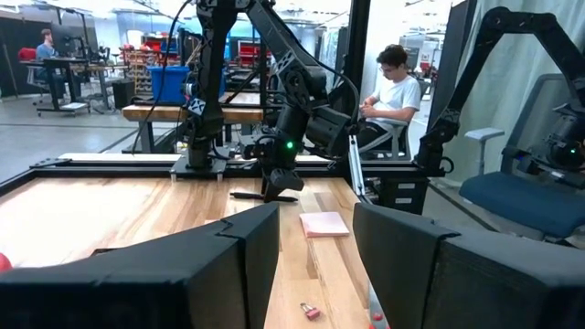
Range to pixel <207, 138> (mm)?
about 717 mm
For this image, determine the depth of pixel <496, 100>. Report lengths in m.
about 2.315 m
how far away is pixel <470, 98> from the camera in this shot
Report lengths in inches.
about 96.4 in
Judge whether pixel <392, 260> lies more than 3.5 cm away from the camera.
yep
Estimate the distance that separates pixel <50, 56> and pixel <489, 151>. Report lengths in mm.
about 5800 mm
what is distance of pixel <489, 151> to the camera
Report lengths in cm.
about 183.0 cm
